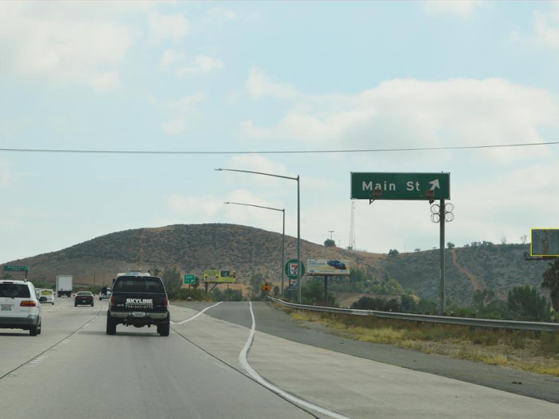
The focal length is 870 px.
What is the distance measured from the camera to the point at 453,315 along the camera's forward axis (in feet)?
119

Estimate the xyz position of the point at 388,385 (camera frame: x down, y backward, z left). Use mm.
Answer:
(3096, -15316, -1922)

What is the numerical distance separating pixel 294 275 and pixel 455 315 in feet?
121

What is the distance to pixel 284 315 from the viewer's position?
181 feet

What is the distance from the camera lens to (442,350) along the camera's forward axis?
2678 centimetres

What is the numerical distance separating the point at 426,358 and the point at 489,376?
5.20 meters

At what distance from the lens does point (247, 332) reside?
34234 millimetres

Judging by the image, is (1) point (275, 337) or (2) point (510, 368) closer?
(2) point (510, 368)

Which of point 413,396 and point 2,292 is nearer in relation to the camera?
point 413,396

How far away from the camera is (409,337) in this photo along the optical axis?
31.4m

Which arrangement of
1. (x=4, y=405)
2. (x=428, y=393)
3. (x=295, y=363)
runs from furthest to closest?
(x=295, y=363)
(x=428, y=393)
(x=4, y=405)

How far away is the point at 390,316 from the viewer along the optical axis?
37046mm

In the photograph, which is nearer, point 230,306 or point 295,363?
point 295,363

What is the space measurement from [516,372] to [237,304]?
59.4 metres

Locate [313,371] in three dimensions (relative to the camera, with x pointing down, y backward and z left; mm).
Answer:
(3325, -17884, -691)

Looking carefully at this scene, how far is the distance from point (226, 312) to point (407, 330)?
86.6 feet

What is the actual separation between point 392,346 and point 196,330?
32.3 ft

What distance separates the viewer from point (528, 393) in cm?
1483

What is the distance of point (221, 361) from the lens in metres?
19.8

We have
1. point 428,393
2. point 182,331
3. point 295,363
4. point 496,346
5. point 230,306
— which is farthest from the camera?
point 230,306

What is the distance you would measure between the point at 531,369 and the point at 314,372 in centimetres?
589

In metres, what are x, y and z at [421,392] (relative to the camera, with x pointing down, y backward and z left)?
(3.01, -14.32, -2.34)

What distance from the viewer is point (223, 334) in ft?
108
